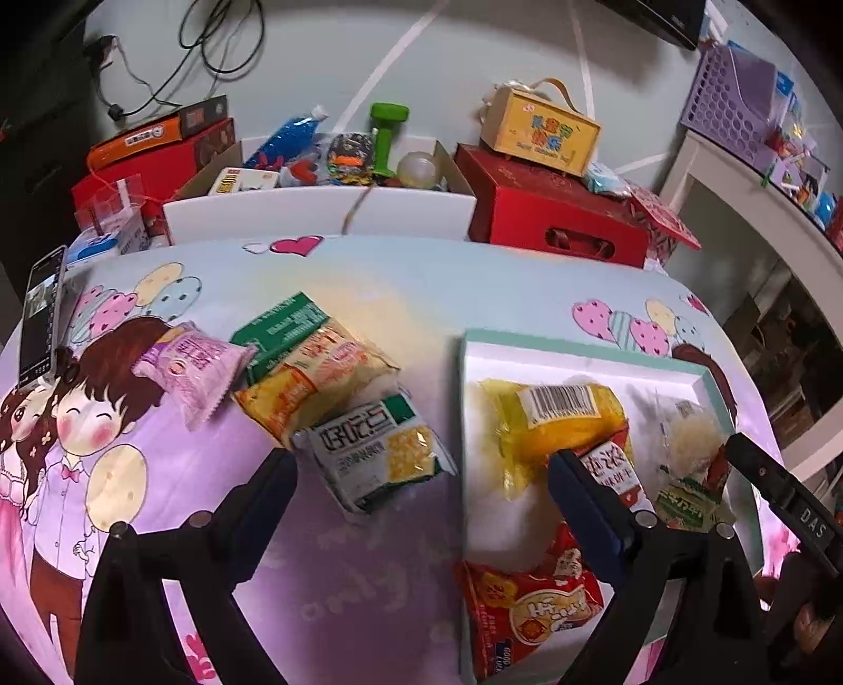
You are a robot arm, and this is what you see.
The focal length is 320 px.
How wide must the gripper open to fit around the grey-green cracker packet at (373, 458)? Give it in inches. 2.5in
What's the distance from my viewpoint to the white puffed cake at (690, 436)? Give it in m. 0.184m
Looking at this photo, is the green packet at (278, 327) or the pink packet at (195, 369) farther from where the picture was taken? the green packet
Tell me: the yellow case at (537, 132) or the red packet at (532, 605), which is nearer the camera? the red packet
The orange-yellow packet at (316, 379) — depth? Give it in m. 0.175m
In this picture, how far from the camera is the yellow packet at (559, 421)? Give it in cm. 16.7cm
